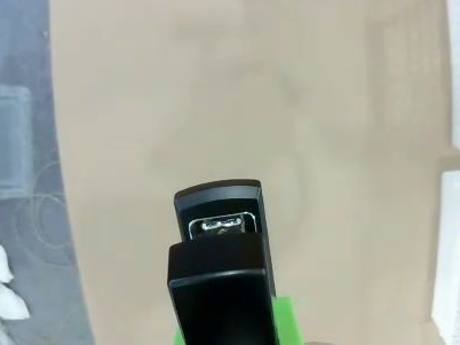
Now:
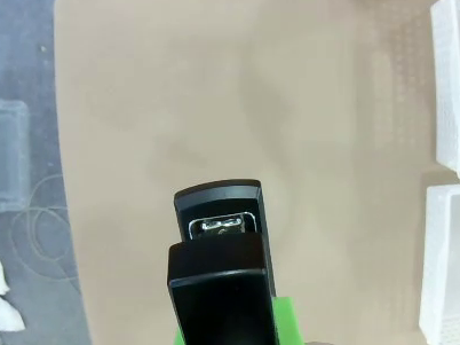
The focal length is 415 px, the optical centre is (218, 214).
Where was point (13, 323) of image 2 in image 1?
[17, 311]
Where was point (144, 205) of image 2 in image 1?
[145, 191]
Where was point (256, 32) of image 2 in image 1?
[263, 8]
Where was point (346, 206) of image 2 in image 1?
[358, 192]
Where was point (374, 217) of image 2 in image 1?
[388, 203]
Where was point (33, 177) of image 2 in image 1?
[36, 163]
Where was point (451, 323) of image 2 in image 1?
out of view
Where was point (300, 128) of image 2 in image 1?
[310, 110]
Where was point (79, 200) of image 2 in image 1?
[77, 186]
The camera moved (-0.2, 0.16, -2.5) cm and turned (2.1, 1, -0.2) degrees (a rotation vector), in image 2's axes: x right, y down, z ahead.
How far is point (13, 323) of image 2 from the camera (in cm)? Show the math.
Same point in image 1: (17, 311)
Lens distortion: too large to triangulate
Estimated depth ≈ 144.1 cm
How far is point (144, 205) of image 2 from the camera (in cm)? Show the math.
Same point in image 1: (145, 191)
Lens distortion: small
Corrected for the turn = (145, 191) rotated by (-2.1, -1, 0.2) degrees = (138, 206)
Shift in x = 138 − 144 = -6 px, too small to triangulate
Estimated depth ≈ 46.2 cm
